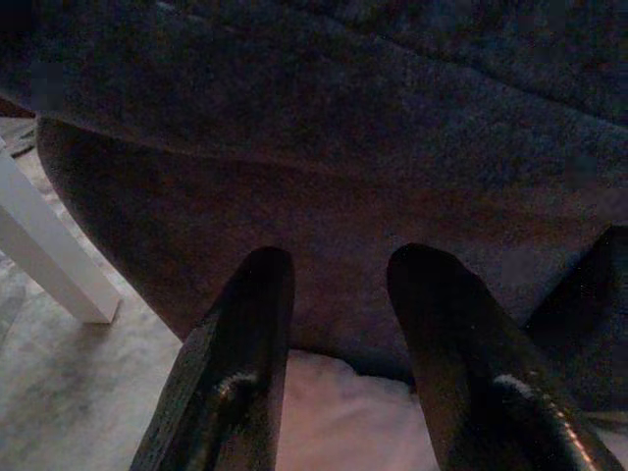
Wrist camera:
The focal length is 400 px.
The camera's distance to the pillow at (343, 417) comes out to 8 inches.
From pixel (419, 250) to the pillow at (343, 417) it is 6 inches.
Of pixel (419, 250) and pixel (43, 260), the camera is farther from pixel (43, 260).
The estimated depth of pixel (328, 148) from the camera is 3 inches.
